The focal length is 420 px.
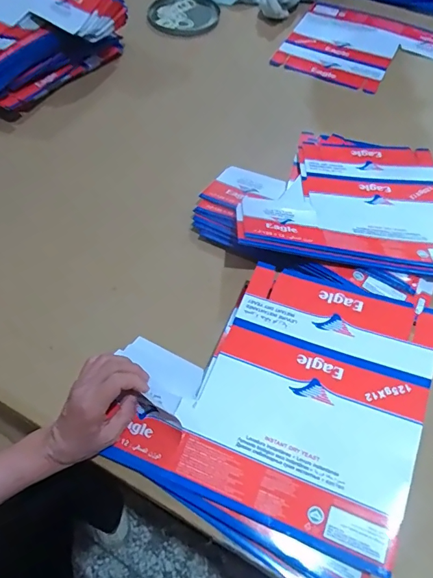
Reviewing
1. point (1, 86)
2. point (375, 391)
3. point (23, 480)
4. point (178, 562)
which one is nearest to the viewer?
point (23, 480)

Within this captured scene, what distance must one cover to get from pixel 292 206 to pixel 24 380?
1.548 ft

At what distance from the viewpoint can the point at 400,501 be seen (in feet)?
1.364

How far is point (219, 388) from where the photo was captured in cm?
48.5

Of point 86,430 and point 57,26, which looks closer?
point 86,430

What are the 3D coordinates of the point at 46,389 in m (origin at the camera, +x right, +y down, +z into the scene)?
(-0.242, 0.144, 0.591)

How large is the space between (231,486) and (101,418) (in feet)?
0.506

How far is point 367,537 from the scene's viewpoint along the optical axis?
0.402 metres

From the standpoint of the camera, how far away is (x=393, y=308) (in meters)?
0.525

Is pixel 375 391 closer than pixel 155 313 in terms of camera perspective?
Yes

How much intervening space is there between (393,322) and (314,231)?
0.596 ft

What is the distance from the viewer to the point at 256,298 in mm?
541

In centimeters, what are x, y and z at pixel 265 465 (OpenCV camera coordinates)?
(5.3, 19.0, 44.7)

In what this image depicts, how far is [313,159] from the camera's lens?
747 millimetres

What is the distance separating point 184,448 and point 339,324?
0.236 metres

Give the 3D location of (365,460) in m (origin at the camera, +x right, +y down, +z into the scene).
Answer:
(0.157, 0.180, 0.436)

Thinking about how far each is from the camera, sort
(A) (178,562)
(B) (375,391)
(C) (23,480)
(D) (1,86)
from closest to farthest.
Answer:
(C) (23,480), (B) (375,391), (D) (1,86), (A) (178,562)

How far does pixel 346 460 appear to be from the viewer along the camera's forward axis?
0.439 m

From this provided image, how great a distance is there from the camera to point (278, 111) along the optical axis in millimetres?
939

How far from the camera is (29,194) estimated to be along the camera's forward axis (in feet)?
2.195

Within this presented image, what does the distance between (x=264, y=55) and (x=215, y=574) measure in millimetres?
1175

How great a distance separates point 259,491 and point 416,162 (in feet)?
2.049

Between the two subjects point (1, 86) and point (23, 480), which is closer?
point (23, 480)
